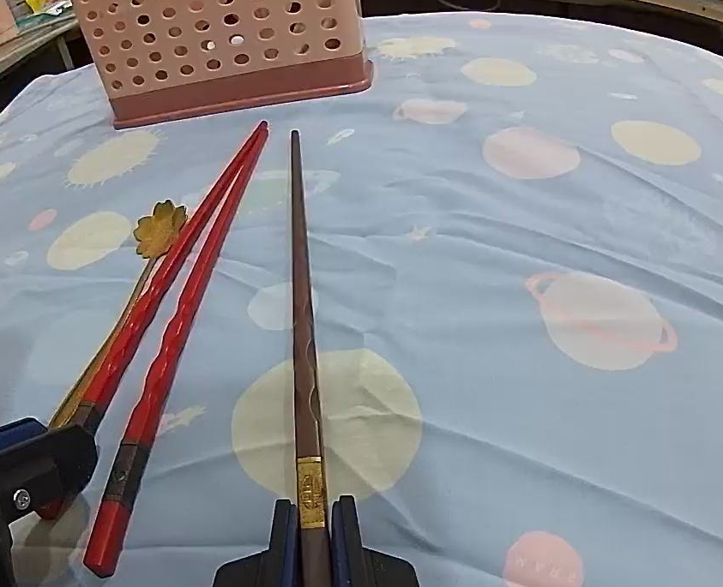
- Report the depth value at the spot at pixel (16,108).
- Roughly 46 centimetres
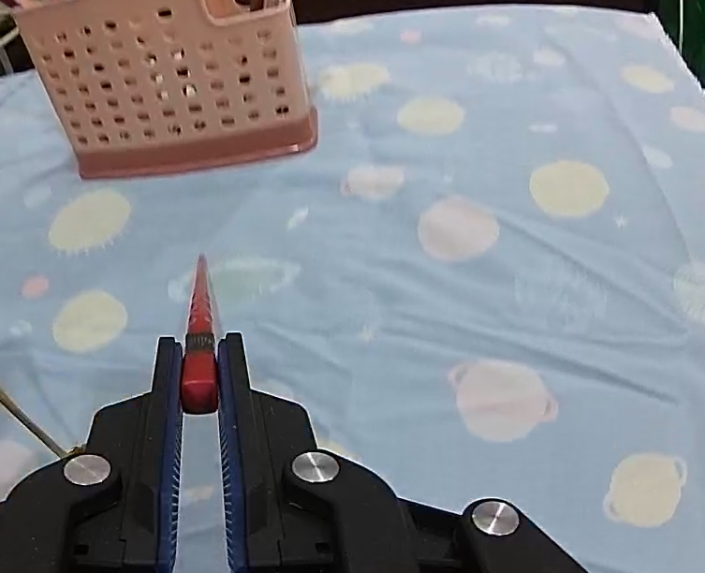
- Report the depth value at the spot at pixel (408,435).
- Roughly 25 centimetres
